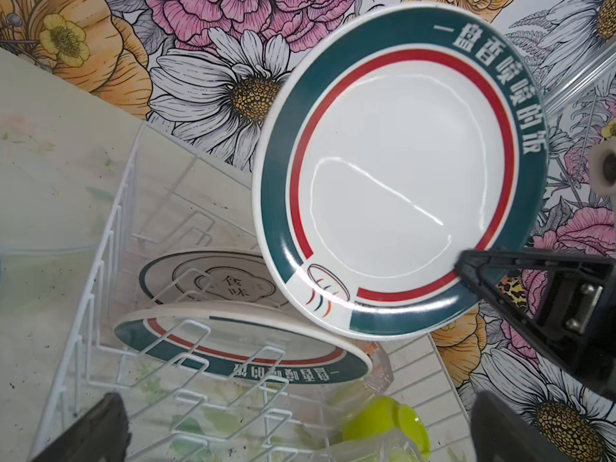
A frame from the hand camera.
direction to move the dish rack located at (x=225, y=436) to reach the plate located at (x=402, y=153), left or right: right
Looking at the image, the dish rack located at (x=225, y=436) is positioned relative to the plate located at (x=402, y=153) in this vertical direction: down.
Camera depth of the plate located at (x=402, y=153) relative to the dish rack located at (x=225, y=436): closer.
